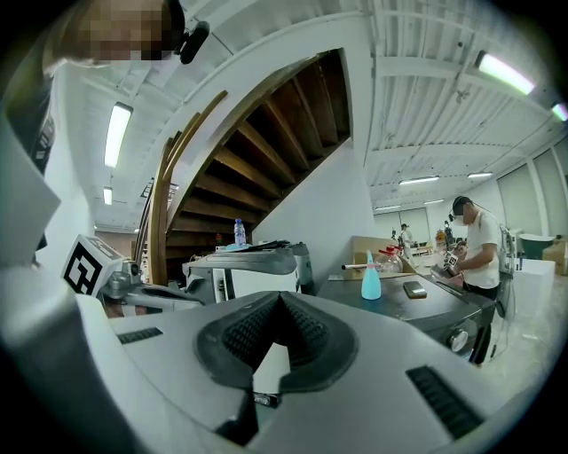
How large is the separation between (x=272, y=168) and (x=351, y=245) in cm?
132.2

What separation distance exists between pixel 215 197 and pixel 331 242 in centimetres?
151.2

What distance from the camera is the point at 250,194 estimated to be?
5.364ft

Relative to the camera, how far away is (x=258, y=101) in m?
0.710

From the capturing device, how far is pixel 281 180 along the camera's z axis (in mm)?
1734

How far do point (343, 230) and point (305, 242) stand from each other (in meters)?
0.538

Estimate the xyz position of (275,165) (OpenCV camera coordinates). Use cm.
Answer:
(-9.4, -62.9, 136.0)

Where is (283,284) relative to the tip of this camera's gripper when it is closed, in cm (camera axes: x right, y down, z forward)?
(0.3, 24.2, 51.4)

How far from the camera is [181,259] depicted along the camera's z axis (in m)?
1.483

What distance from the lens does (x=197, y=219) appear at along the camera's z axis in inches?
54.23

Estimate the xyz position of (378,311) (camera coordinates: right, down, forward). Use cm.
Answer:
(32.3, 30.1, 35.4)

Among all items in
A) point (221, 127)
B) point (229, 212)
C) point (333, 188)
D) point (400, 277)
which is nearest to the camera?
point (400, 277)

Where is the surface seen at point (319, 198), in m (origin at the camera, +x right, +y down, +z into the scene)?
(0.492, -0.358, 1.796)

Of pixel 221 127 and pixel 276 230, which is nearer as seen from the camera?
pixel 221 127

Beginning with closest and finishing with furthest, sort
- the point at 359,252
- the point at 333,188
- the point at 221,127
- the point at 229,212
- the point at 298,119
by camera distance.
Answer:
1. the point at 221,127
2. the point at 298,119
3. the point at 359,252
4. the point at 229,212
5. the point at 333,188

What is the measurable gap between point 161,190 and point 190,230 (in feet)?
1.734

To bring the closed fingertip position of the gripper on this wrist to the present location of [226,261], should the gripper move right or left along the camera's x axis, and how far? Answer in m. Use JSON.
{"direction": "left", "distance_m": 0.289}

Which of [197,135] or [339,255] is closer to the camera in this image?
[197,135]

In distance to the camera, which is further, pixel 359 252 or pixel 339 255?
pixel 339 255

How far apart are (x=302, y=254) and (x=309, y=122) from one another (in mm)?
1359

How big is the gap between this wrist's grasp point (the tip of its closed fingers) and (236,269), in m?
0.564

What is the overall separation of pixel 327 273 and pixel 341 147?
181.2cm

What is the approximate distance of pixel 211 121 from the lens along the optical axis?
1045mm

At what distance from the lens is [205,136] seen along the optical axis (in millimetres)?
1214

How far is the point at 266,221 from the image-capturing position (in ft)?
6.699

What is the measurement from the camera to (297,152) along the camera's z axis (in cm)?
141.2

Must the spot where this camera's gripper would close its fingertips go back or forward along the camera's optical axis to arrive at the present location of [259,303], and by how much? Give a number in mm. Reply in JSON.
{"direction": "back", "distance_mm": 18}
